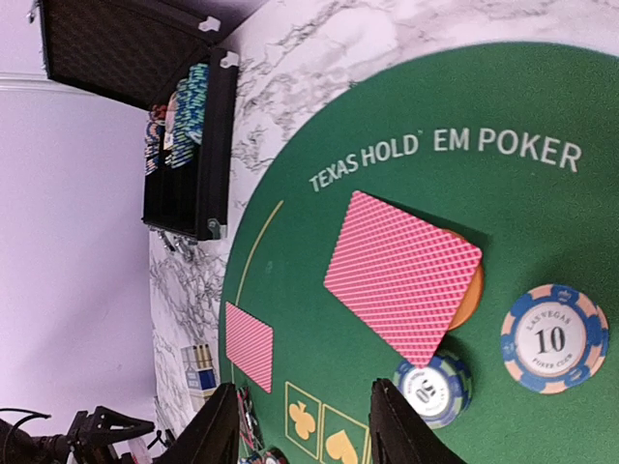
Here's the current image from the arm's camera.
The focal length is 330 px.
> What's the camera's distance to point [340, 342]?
20.0 cm.
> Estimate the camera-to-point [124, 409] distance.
67.9 cm.
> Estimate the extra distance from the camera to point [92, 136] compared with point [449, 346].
44.3 cm.
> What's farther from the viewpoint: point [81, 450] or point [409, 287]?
Point [81, 450].
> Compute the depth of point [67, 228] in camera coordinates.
57.6 cm.
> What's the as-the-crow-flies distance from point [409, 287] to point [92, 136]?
68.9 cm.
